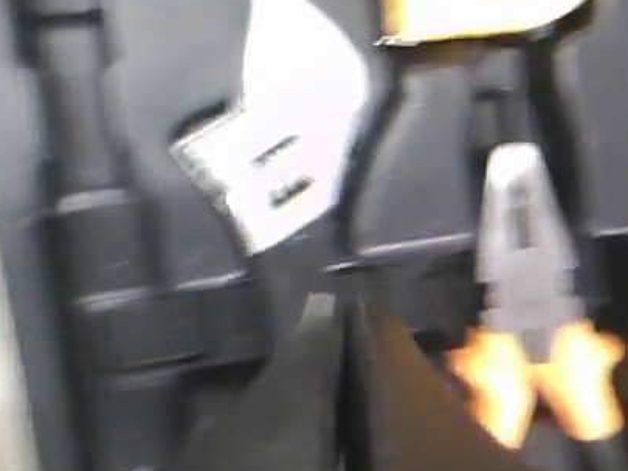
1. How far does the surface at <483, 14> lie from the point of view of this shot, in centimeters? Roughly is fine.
The camera is 18 centimeters from the surface at <483, 14>.
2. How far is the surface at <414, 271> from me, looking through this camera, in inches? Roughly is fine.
Approximately 8 inches.
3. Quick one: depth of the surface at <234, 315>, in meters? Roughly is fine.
Maybe 0.20 meters.
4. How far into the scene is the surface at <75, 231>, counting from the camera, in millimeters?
Close to 185 millimeters.
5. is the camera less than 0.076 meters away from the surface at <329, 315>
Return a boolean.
False
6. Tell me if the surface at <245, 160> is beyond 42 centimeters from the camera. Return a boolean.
False
